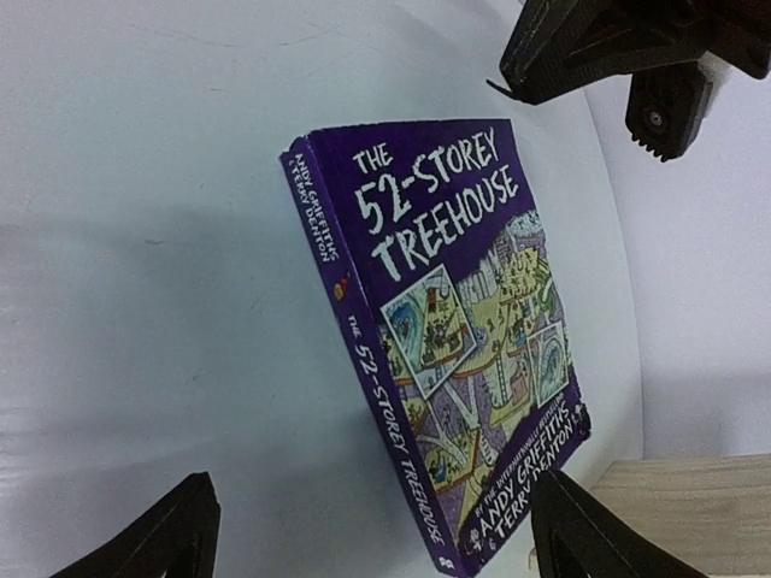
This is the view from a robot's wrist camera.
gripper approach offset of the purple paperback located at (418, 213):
0.095 m
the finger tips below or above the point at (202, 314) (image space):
below
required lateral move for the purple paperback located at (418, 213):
right
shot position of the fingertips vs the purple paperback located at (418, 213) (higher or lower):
lower
